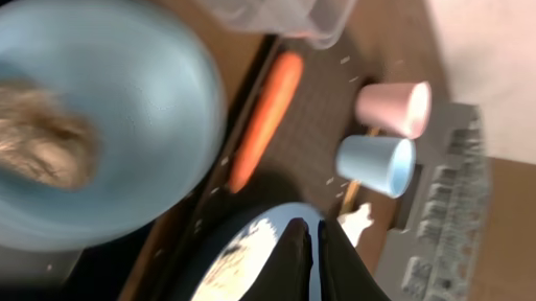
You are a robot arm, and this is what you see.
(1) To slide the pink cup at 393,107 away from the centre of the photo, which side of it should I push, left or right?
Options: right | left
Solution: left
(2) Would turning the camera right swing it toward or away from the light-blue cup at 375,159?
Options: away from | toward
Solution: toward
